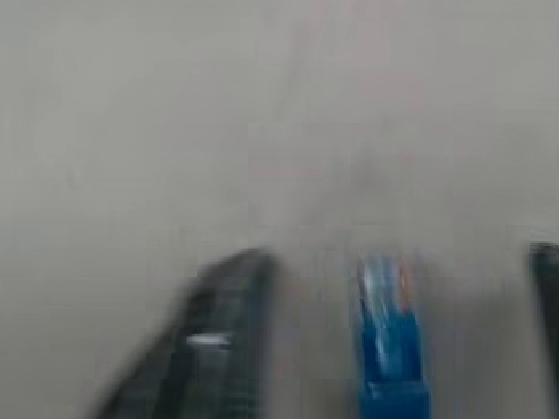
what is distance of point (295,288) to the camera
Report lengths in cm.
~10.3 centimeters
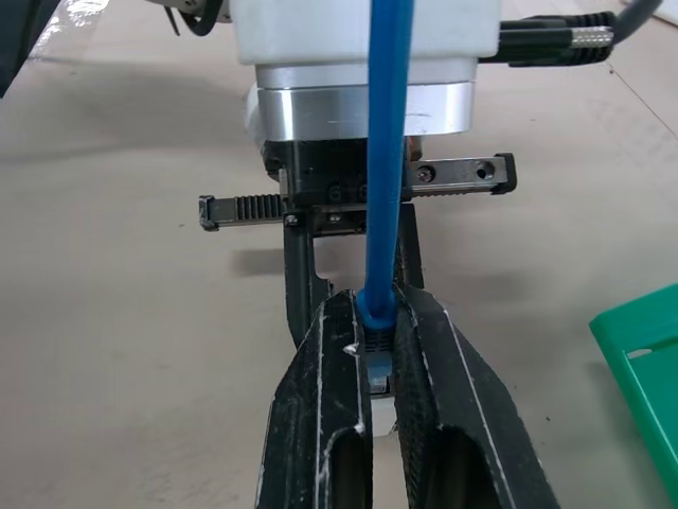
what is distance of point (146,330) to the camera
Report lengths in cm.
~15.1 centimeters
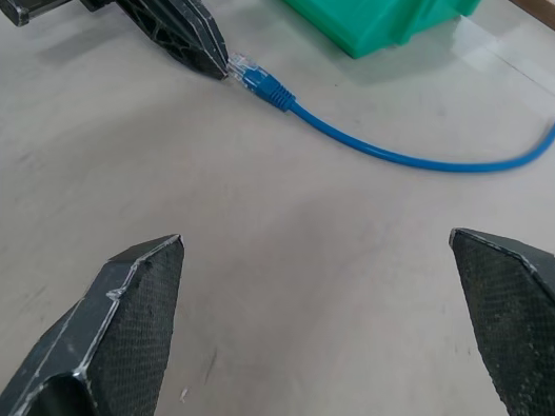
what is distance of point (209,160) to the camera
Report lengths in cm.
~18.3 centimeters
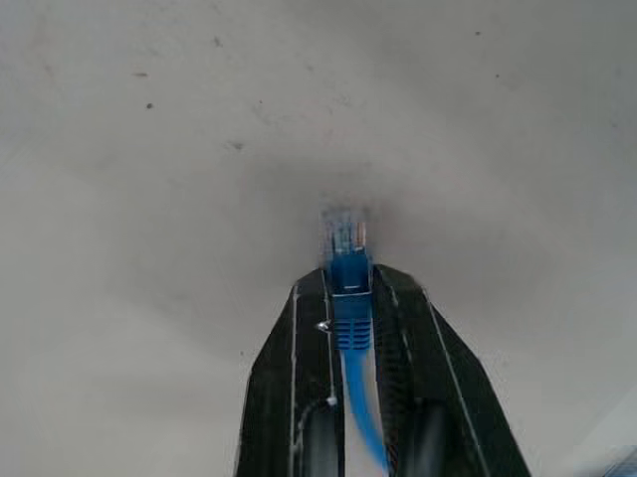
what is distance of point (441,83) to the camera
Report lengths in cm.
~8.3 centimeters
